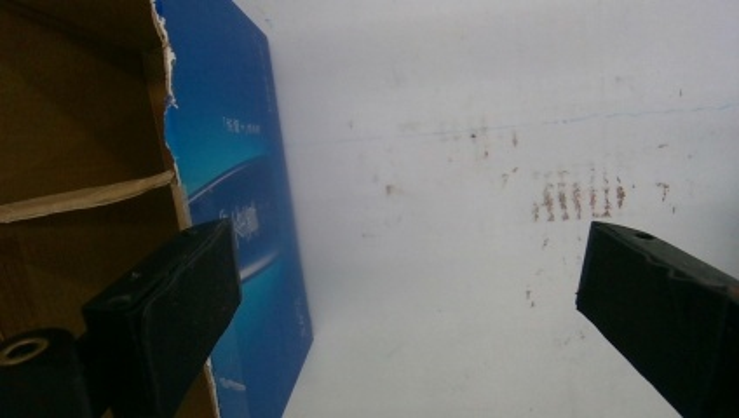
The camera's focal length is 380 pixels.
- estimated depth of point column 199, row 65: 0.160 m
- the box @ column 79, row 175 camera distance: 0.214 m
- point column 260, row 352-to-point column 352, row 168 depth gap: 0.095 m
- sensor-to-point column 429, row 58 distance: 0.280 m
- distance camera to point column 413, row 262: 0.310 m
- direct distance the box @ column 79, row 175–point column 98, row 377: 0.204 m
